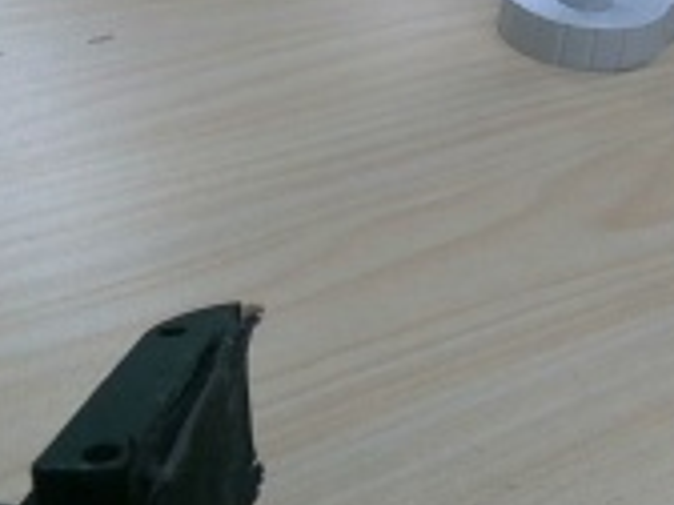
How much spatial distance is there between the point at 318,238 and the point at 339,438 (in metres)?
0.063

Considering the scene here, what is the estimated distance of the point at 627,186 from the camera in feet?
0.781

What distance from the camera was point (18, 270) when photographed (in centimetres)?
21.2

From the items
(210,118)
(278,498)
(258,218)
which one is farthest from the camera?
(210,118)

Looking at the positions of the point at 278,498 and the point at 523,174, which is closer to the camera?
the point at 278,498

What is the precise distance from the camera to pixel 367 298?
203 mm

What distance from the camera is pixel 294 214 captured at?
22.8 cm

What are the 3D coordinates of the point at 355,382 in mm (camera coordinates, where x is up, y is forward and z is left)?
(-28, 184, -4)

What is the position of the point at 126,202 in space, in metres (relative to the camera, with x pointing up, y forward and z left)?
(0.013, 0.232, 0.053)

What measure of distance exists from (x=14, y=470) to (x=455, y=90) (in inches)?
6.88

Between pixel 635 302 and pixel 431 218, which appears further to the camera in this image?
pixel 431 218

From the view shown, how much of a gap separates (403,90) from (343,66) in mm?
24

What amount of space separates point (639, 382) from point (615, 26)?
0.146 m

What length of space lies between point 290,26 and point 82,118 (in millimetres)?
85

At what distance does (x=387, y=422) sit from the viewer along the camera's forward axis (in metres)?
0.176

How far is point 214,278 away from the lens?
0.209 m

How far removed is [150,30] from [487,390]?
188mm

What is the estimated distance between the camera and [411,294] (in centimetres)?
20.5

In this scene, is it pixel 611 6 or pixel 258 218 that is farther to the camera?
pixel 611 6

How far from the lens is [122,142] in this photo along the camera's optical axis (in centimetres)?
25.4

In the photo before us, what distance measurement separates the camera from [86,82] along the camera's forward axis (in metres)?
0.279

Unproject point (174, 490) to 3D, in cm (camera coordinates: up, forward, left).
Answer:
(-2.0, 7.5, 1.4)

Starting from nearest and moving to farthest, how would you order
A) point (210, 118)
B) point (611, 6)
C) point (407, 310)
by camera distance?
point (407, 310)
point (210, 118)
point (611, 6)
